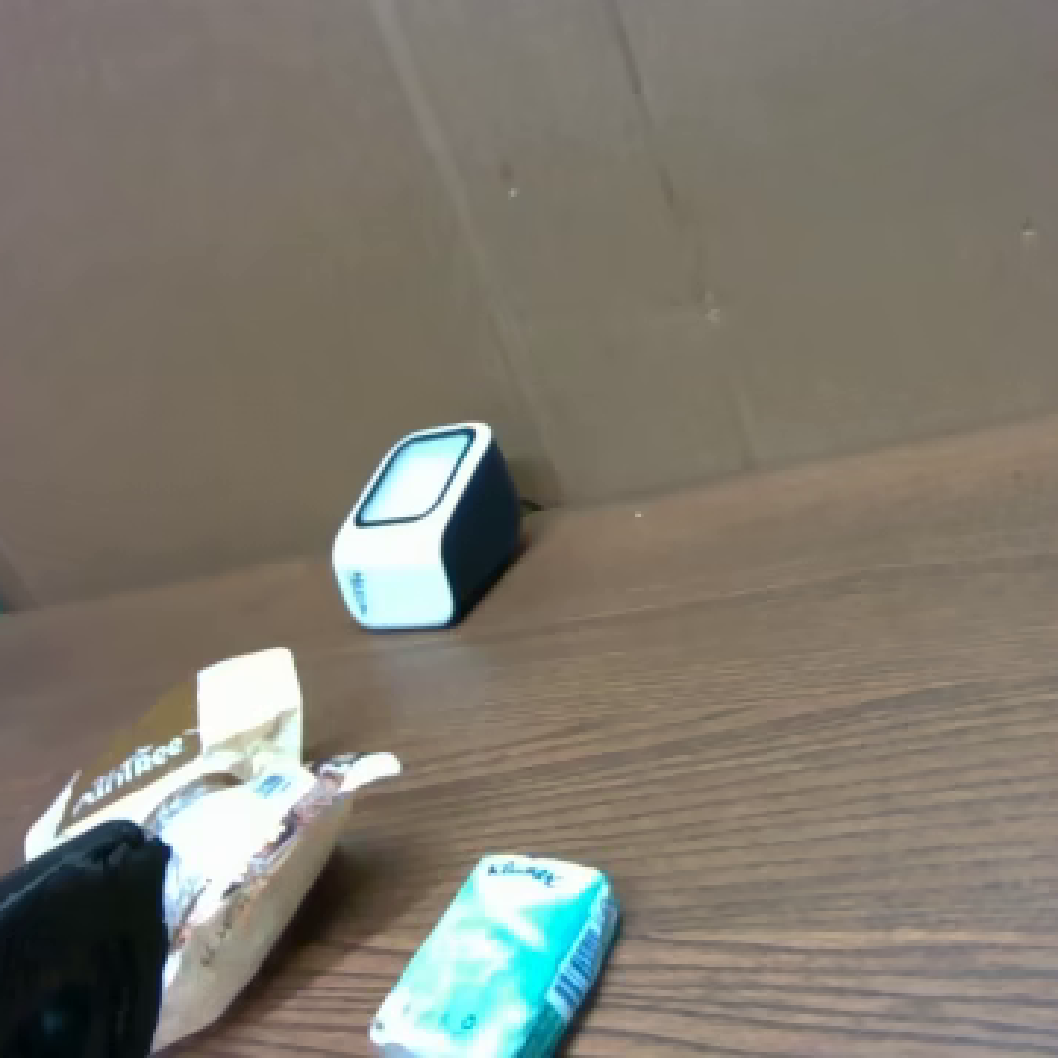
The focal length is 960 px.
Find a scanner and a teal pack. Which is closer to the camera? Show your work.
Scanner: pixel (421, 530), depth ≈ 57.6 cm
Teal pack: pixel (504, 953), depth ≈ 30.1 cm
Depths: 30.1 < 57.6
Closer: teal pack
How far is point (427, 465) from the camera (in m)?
0.62
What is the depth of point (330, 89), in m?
0.61
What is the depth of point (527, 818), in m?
0.40
